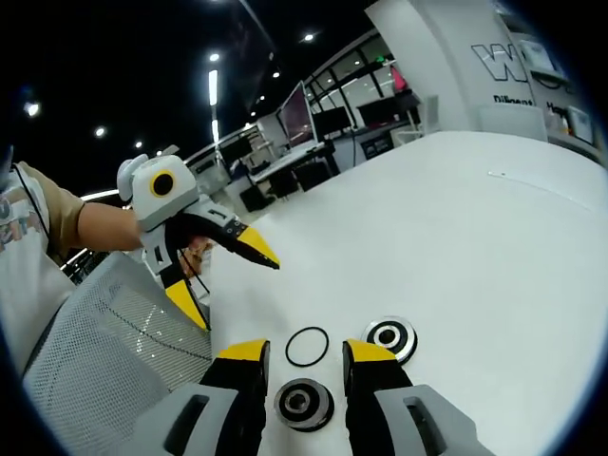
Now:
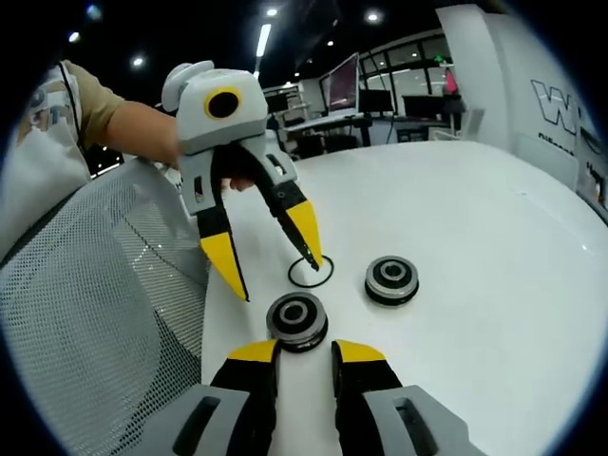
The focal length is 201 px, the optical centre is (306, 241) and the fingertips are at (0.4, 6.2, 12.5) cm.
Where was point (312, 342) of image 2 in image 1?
[319, 423]
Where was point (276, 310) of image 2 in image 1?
[281, 400]
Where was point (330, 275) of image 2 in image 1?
[326, 349]
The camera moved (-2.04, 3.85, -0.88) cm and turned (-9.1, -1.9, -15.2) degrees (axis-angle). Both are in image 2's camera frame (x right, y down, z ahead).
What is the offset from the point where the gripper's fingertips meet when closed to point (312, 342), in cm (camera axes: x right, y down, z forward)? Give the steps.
Same point in image 1: (319, 423)
Lens distortion: too large to triangulate
Depth ≈ 11.9 cm
Right of the camera ≈ 0.4 cm
Down from the camera ≈ 6.6 cm
From the fingertips = (right, down, depth) - fingertips = (0.4, 6.6, 11.9) - (0.4, 6.2, 12.5) = (0.0, 0.4, -0.6) cm
Between the fingers? yes
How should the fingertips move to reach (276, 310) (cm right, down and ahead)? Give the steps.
Same point in image 1: (281, 400)
Lens distortion: too large to triangulate
Depth ≈ 13.6 cm
Right of the camera ≈ -2.1 cm
Down from the camera ≈ 4.9 cm
From the fingertips = (right, down, depth) - fingertips = (-2.1, 4.9, 13.6) - (0.4, 6.2, 12.5) = (-2.5, -1.3, 1.1) cm
Between the fingers? maybe
